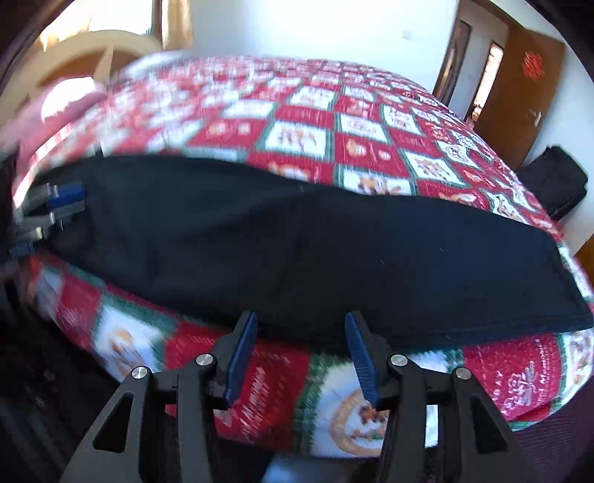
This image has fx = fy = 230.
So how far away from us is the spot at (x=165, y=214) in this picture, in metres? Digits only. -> 0.177
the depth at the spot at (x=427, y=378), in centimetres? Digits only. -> 6.3
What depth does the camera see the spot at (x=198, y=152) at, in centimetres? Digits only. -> 25.2
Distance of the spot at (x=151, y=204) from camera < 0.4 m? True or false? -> True.
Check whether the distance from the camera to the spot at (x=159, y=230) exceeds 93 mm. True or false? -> True.
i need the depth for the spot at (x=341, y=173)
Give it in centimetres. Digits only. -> 24.1
